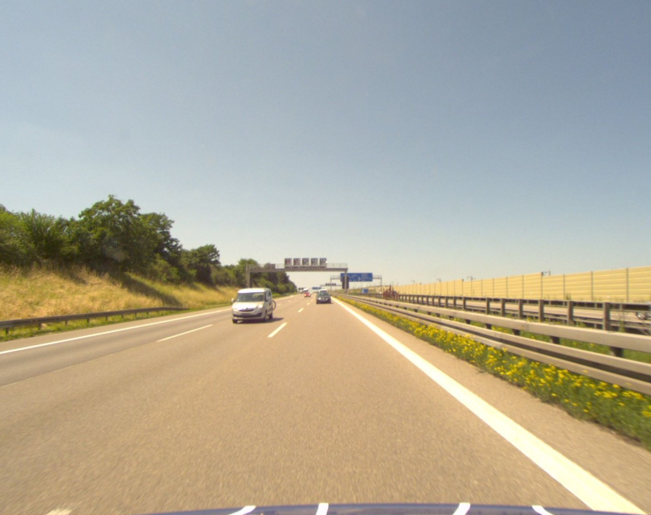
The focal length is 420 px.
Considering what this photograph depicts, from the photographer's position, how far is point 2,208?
123ft

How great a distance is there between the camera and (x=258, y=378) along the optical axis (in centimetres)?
796

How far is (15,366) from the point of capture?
10.4 m

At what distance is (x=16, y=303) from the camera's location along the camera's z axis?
2436 cm

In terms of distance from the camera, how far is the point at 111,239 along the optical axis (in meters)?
44.7

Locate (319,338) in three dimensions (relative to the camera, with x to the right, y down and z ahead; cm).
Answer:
(-24, 283, 1423)

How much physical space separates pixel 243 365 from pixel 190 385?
2025mm

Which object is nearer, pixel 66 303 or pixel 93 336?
pixel 93 336

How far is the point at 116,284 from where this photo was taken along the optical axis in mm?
41788

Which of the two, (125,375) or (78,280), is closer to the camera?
(125,375)

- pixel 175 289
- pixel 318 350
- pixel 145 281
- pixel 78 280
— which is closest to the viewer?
pixel 318 350

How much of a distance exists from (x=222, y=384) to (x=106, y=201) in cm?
4575

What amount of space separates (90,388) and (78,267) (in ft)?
128

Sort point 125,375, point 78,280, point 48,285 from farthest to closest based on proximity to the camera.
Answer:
point 78,280, point 48,285, point 125,375

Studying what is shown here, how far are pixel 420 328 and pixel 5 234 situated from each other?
31.8 m

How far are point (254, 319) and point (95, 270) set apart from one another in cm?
2897

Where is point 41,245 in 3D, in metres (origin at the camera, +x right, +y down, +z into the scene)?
(-24.09, -0.92, 35.35)

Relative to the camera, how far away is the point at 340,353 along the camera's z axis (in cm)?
1092

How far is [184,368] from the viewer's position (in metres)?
9.39

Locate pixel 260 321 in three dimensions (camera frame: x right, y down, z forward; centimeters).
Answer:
(-365, 362, 2286)

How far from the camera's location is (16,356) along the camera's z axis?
1224 centimetres

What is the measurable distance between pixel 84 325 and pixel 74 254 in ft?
66.6

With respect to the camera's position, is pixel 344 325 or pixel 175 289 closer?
pixel 344 325
